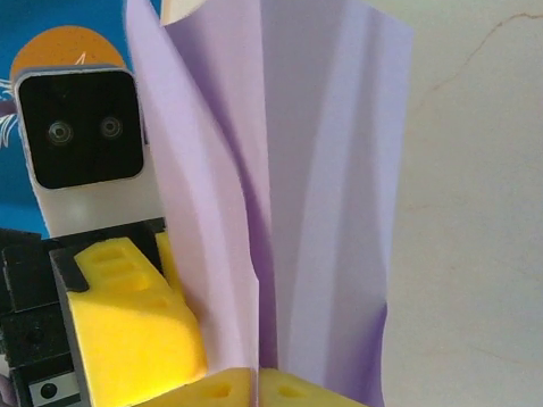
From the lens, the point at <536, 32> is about 215 mm away.
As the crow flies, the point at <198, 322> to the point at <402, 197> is 215 mm.
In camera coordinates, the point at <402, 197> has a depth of 301 mm.
